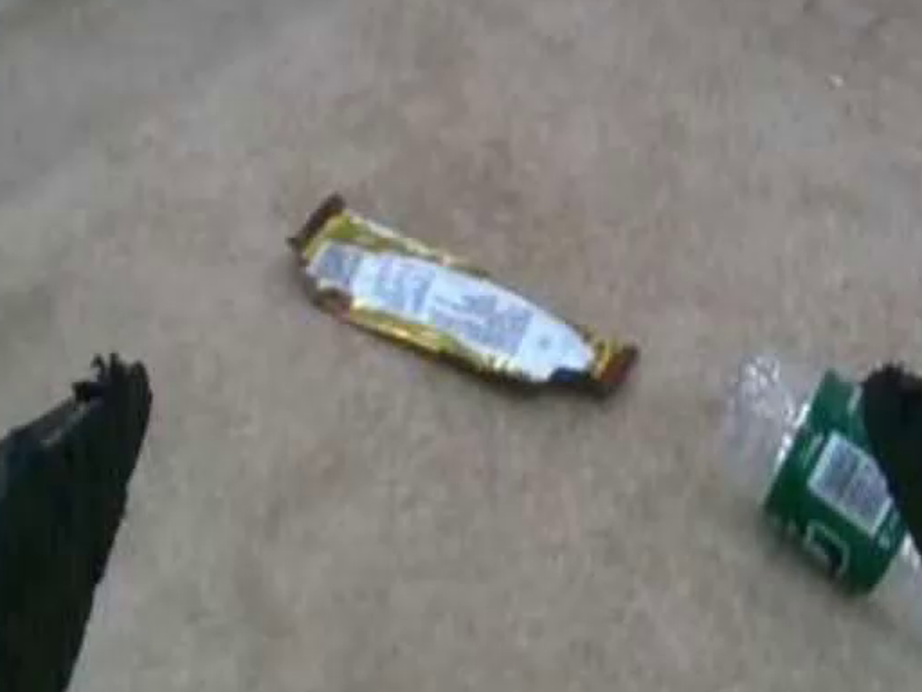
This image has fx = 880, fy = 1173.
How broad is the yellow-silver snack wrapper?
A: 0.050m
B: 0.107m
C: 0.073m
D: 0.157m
A
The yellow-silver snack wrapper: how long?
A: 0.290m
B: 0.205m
B
